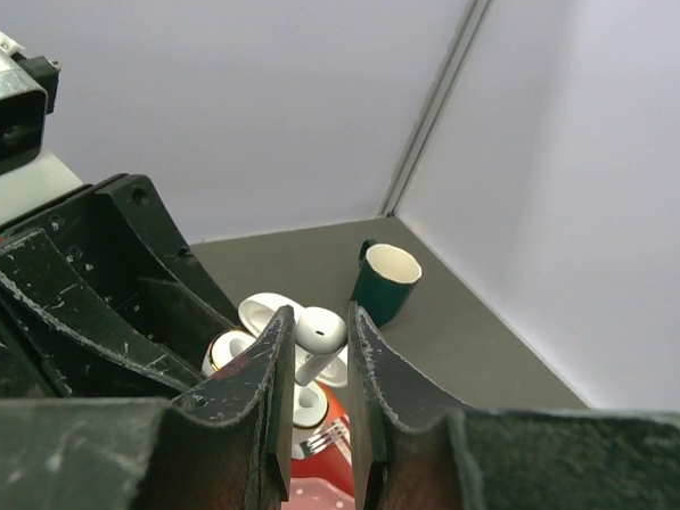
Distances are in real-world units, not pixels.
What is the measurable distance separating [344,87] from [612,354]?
0.61 meters

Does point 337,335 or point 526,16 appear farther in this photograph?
point 526,16

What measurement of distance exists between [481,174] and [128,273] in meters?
0.74

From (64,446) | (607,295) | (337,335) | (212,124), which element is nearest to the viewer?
(64,446)

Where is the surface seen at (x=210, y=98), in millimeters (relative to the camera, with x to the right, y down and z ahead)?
(-182, -219, 622)

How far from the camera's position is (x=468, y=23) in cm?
77.8

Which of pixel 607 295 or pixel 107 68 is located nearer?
pixel 107 68

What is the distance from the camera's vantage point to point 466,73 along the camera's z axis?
2.708 feet

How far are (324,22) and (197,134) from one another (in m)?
0.24

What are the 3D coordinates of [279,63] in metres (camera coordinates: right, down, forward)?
(-0.088, -0.278, 0.645)

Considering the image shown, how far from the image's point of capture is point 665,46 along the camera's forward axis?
1.934 ft

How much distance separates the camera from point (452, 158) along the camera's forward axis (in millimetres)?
876

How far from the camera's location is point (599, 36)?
2.120 ft

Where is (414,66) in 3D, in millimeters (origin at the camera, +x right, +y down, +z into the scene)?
(132, -335, 793)

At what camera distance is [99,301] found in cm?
16.9

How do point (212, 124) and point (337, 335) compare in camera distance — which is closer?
point (337, 335)

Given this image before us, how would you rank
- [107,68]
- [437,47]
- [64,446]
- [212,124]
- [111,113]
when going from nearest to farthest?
1. [64,446]
2. [107,68]
3. [111,113]
4. [212,124]
5. [437,47]

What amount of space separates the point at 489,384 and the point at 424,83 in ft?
1.79

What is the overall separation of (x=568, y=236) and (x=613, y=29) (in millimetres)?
306

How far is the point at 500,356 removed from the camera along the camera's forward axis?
73.2 cm

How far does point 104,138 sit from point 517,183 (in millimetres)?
653

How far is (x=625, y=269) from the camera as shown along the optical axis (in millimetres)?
667

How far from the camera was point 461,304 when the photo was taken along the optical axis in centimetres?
81.1
